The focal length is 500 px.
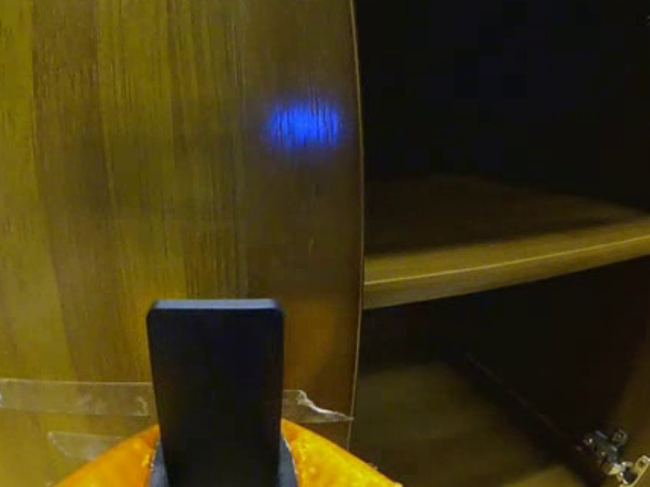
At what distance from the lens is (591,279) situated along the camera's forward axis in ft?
1.220

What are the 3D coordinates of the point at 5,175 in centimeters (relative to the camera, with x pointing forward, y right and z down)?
(11.2, -8.7, -2.1)

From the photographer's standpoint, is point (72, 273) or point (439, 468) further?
point (439, 468)

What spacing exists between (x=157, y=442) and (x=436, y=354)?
50.3 cm

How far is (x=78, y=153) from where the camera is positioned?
11.5 centimetres

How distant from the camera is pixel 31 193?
0.378 feet

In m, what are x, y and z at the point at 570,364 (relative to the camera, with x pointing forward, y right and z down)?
(0.393, 0.228, 0.126)

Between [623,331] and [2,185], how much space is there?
40.6 centimetres

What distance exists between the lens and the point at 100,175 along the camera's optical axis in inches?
4.67

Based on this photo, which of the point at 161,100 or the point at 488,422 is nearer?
the point at 161,100

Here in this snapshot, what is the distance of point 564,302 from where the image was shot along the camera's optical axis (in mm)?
409

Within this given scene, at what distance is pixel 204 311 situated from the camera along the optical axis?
0.337 ft

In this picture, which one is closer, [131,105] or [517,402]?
[131,105]

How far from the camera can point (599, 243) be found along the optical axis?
0.205m

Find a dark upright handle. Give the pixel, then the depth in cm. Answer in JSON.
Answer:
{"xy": [216, 375], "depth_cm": 10.5}

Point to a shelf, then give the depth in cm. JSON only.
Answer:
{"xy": [524, 246], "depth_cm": 20.6}

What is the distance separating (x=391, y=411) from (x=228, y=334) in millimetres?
419

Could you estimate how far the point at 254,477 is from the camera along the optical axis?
0.374 ft
